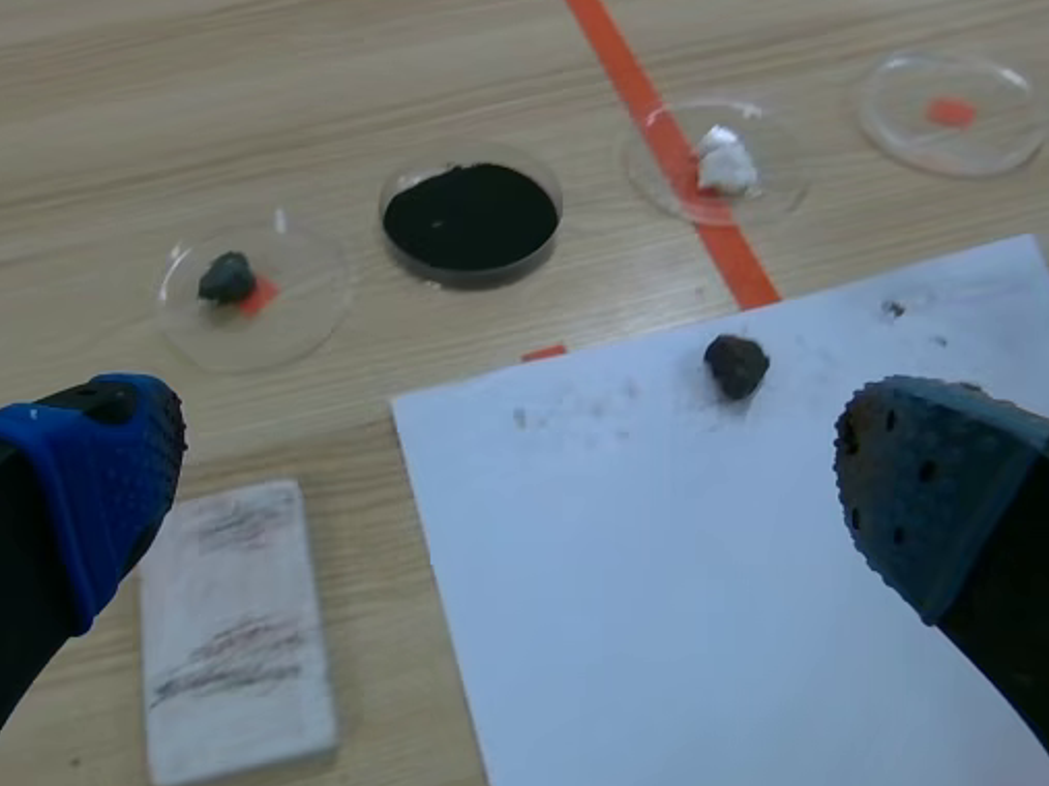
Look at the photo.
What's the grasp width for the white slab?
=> Approximately 6.2 centimetres.
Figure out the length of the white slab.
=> 9.9 centimetres end to end.
